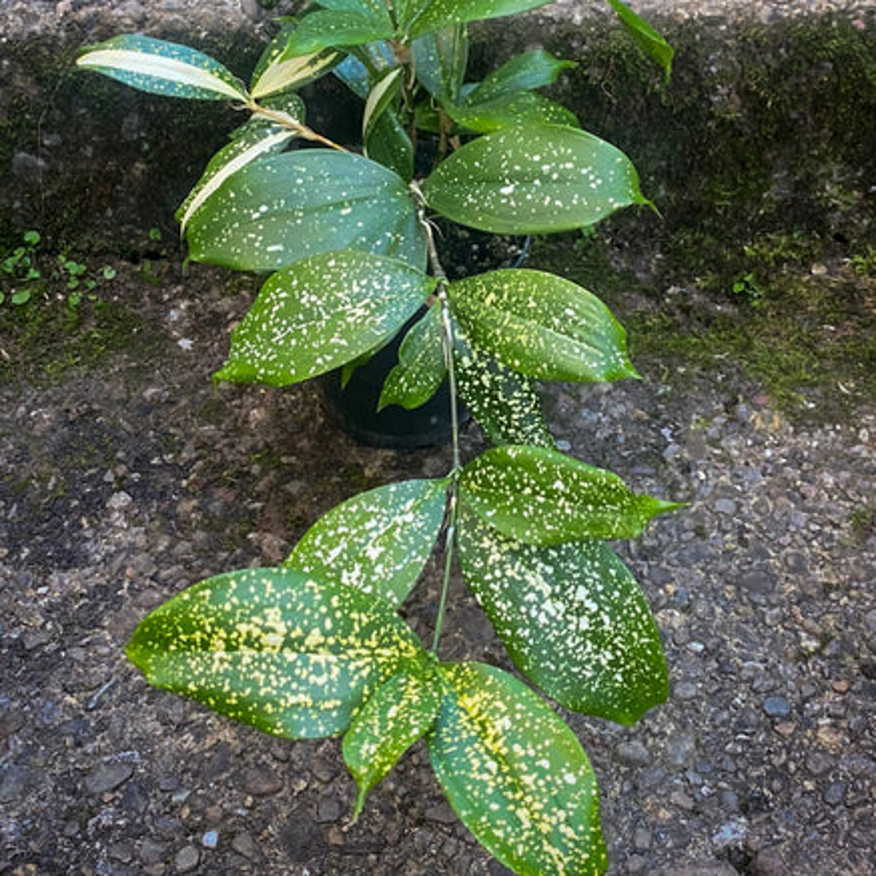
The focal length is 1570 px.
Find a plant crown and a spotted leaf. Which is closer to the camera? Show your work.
Plant crown: pixel (401, 287), depth ≈ 67.7 cm
Spotted leaf: pixel (275, 650), depth ≈ 58.1 cm
Comparison: 58.1 < 67.7
Closer: spotted leaf
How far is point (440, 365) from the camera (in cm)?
69.7
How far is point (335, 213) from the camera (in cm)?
71.0
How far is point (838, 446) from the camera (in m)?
0.941
